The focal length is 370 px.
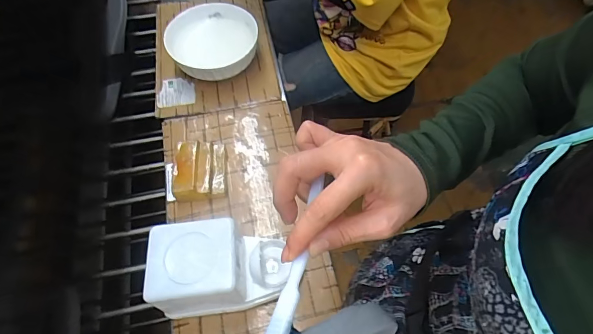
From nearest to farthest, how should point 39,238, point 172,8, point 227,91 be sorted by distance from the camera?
point 227,91 → point 172,8 → point 39,238

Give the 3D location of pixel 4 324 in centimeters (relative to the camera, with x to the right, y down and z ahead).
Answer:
(-67.5, 36.6, 88.9)

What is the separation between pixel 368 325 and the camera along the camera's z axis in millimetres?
235

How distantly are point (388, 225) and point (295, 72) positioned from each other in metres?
0.695

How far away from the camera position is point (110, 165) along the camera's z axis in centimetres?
104.8

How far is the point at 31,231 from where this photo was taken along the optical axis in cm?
101.0

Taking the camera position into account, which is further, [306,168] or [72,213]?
[72,213]

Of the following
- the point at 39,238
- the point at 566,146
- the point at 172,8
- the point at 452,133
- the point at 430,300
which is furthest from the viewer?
the point at 39,238

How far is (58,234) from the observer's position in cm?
104.3

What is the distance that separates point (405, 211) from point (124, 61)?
2.531 feet

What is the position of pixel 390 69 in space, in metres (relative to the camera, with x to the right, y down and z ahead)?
(0.217, -0.224, 0.849)

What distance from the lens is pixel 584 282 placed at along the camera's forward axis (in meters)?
0.179

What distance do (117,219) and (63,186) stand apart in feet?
0.587

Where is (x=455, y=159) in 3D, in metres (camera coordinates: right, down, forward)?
(0.122, -0.006, 0.280)

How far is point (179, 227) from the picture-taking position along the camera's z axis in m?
0.483

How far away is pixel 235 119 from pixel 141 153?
0.474 m

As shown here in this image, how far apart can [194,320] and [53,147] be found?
693 mm

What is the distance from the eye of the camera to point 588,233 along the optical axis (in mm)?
180

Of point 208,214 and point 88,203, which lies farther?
point 88,203

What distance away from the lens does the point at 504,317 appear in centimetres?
18.4

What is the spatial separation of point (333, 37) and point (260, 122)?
31.5cm

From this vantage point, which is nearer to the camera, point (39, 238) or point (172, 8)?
point (172, 8)

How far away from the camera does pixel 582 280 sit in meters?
0.180
